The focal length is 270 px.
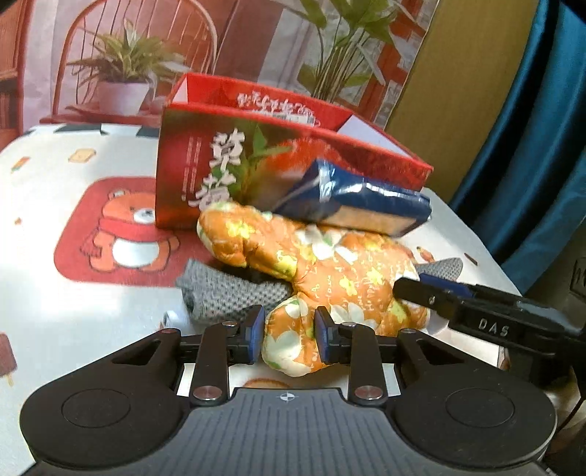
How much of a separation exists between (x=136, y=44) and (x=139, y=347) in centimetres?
64.2

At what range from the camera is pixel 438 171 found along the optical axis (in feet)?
2.276

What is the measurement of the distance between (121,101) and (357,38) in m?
0.583

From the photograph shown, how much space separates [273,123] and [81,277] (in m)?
0.203

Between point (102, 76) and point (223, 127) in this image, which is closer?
point (223, 127)

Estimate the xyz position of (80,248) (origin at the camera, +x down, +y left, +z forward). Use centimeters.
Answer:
(0.3, 18.6, 19.4)

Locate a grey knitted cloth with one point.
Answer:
(219, 293)

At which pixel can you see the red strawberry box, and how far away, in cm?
(205,154), 21.1 cm

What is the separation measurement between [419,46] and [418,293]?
71.8cm

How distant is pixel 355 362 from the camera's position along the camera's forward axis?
7.4 centimetres

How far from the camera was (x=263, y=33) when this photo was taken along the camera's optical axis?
0.468 m

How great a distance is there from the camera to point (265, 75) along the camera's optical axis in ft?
1.782

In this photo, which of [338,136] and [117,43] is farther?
[117,43]

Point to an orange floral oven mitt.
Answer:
(329,271)

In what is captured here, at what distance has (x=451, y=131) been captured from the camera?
0.618 m

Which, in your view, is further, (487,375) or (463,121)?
(463,121)

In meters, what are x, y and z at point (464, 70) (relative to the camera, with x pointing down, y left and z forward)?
(-0.477, -0.484, 0.509)

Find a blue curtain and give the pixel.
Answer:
[530, 146]

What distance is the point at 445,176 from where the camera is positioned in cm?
68.9

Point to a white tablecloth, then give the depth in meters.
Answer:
[73,293], 0.163 meters

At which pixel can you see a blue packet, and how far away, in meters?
[366, 197], 0.223 meters

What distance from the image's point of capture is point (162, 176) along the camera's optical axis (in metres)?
0.214

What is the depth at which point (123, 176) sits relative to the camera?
29.5 cm
